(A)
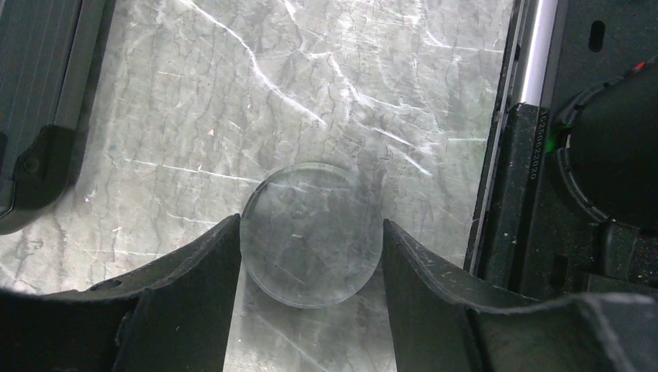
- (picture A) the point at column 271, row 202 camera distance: 0.156 m
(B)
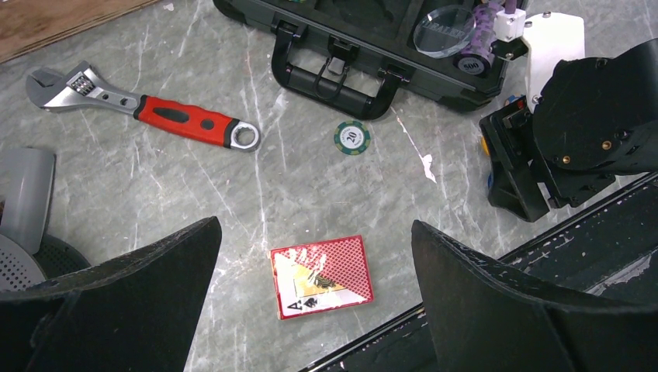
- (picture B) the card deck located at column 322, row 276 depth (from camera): 0.319 m
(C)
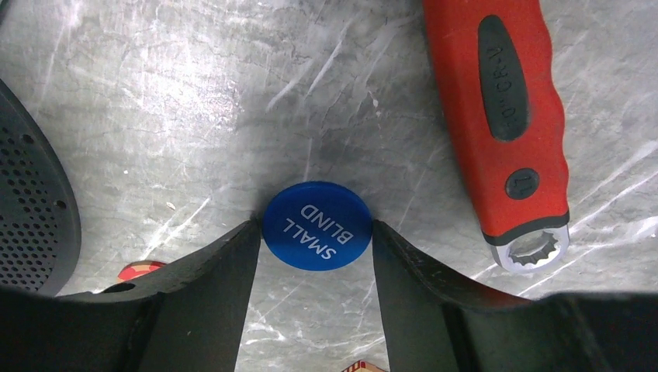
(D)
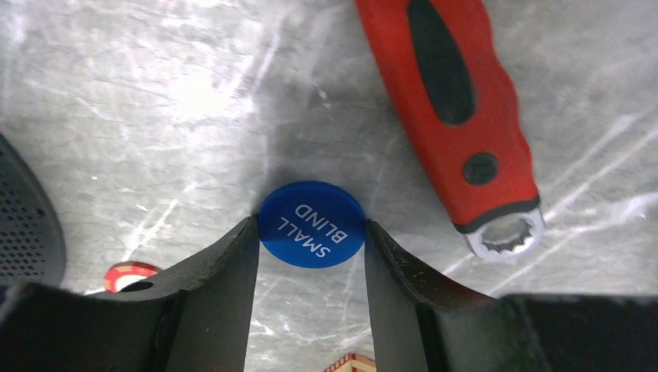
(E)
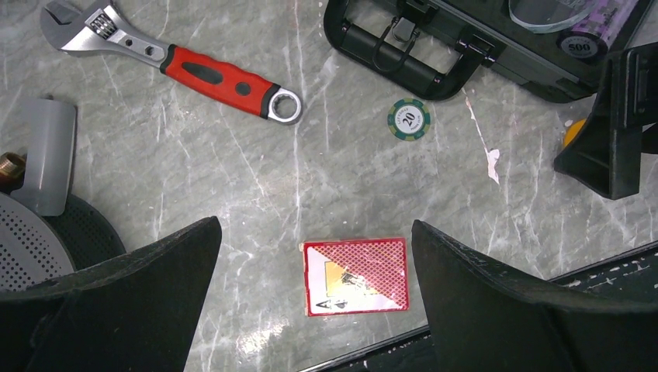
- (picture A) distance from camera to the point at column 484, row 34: 0.167 m
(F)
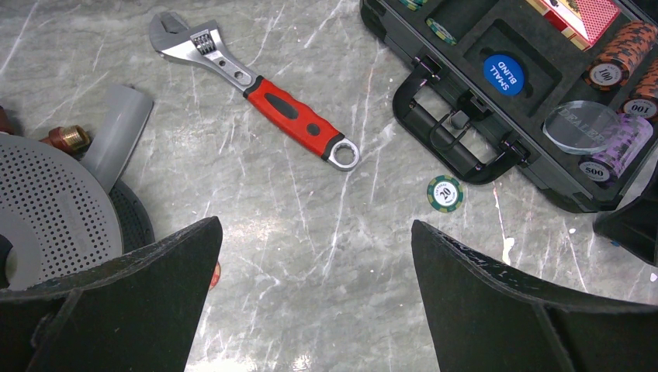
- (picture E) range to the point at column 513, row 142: 0.317 m
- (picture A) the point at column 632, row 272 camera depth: 0.140 m
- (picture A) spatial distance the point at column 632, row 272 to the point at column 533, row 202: 0.048 m
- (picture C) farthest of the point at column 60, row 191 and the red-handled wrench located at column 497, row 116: The point at column 60, row 191
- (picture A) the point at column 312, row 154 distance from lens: 0.159 m
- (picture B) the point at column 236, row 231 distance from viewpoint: 0.344 m
